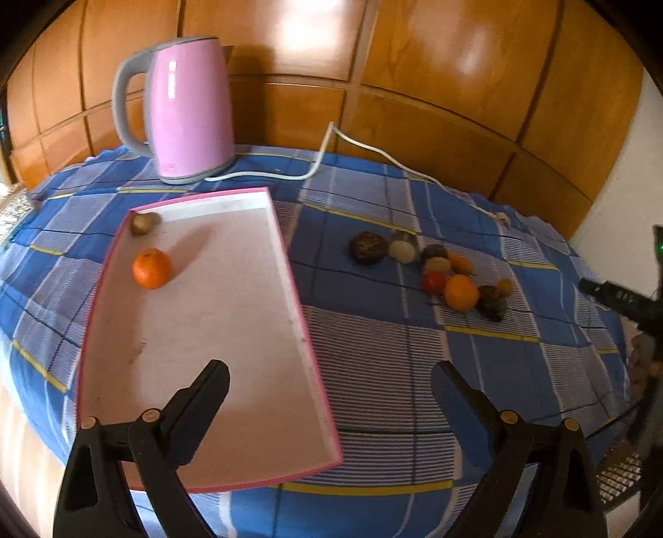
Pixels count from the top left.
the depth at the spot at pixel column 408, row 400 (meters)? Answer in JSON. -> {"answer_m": 0.182}
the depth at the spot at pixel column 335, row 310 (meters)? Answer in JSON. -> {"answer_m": 0.229}
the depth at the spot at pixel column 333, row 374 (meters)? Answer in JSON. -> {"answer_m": 0.188}
